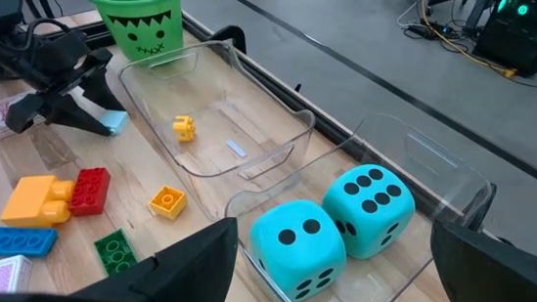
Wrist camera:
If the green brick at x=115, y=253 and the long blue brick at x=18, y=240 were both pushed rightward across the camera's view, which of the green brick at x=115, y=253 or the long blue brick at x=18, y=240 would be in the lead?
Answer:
the green brick
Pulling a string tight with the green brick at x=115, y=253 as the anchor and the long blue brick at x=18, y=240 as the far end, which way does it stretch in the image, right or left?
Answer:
left
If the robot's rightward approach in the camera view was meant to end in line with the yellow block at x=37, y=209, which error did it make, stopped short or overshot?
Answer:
overshot
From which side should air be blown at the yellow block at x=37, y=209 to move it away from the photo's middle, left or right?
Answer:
right
